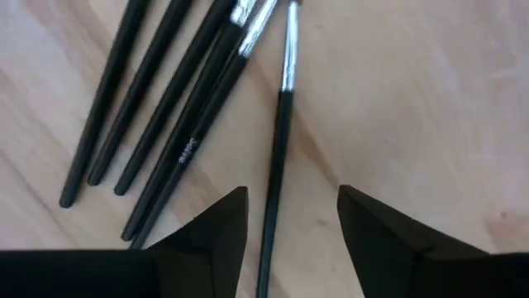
What distance is the black handle at <96, 125> from the robot's fingertips? Reply in plain English. Distance is 8.5 cm.
